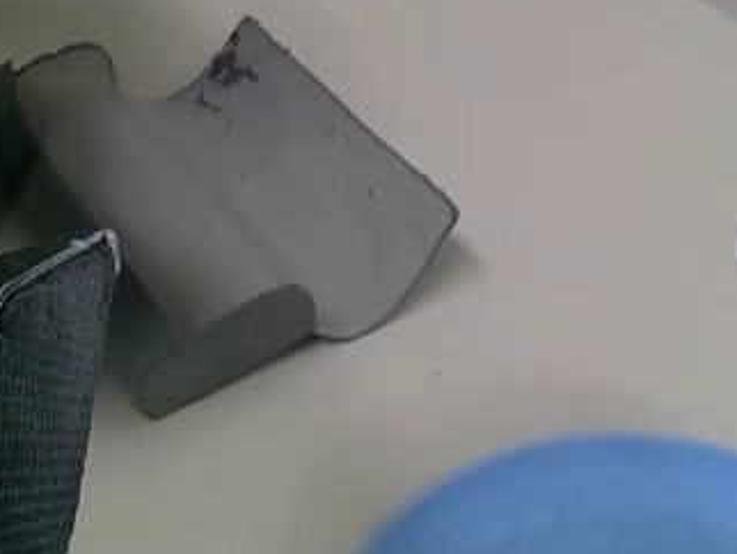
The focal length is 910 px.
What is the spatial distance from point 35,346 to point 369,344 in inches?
8.50

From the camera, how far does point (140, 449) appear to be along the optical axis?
0.25m

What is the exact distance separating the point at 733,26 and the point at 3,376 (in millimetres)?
538

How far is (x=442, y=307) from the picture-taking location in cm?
30.9

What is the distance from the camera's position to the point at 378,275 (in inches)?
12.05

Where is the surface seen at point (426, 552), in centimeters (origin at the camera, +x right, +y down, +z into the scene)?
(1.4, 6.8, 22.8)

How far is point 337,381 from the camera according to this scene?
0.28 metres

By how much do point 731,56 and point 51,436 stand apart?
1.622 ft

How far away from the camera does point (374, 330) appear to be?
298 millimetres

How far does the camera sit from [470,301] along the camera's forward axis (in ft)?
1.03

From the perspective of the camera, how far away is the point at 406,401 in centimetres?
28.0

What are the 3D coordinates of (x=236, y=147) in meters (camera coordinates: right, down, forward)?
(-0.049, -0.048, 0.329)

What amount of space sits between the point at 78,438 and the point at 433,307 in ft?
0.73

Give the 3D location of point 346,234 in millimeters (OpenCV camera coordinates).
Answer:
(-8, -15, 314)

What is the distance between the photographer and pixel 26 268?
8.1 cm

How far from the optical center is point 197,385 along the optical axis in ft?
0.86
